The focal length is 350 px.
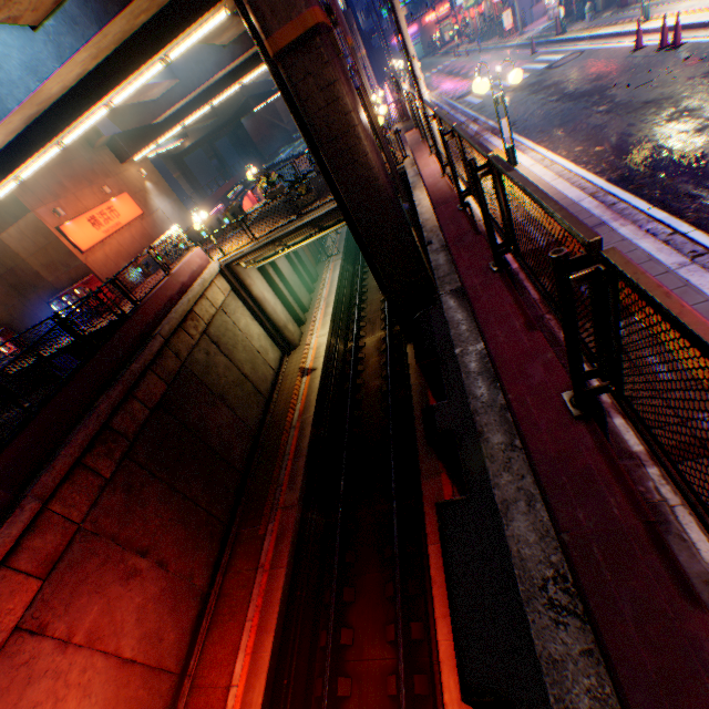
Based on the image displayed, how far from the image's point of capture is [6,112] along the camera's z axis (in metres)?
9.80

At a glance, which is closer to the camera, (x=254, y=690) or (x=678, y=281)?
(x=678, y=281)

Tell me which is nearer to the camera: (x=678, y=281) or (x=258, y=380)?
(x=678, y=281)

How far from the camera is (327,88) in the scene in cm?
964

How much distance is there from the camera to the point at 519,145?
34.8 ft

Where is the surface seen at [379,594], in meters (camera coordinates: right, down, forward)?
(0.72, 6.88, 10.17)

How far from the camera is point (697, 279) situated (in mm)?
4145

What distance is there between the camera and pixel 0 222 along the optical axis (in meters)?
18.6

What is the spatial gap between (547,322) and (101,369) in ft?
38.3

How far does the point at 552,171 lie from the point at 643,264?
488 cm

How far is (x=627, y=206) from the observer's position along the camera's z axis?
6078mm

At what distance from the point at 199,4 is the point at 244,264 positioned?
9237mm

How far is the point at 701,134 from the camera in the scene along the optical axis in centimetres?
663

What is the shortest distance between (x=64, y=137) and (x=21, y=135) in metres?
1.17

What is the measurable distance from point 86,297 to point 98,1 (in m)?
7.70

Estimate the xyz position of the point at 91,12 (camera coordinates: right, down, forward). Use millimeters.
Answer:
(-6245, -8112, 8414)

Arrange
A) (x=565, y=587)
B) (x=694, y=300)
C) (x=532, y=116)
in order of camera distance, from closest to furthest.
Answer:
1. (x=565, y=587)
2. (x=694, y=300)
3. (x=532, y=116)

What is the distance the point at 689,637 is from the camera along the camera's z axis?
5.25ft

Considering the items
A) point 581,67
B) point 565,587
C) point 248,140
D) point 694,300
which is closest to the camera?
point 565,587

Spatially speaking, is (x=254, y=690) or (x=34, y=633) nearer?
(x=34, y=633)

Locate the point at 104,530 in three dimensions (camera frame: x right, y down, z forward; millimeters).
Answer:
(-6386, 4489, 9062)

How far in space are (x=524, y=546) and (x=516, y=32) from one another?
39.3 metres

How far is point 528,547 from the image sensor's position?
280cm
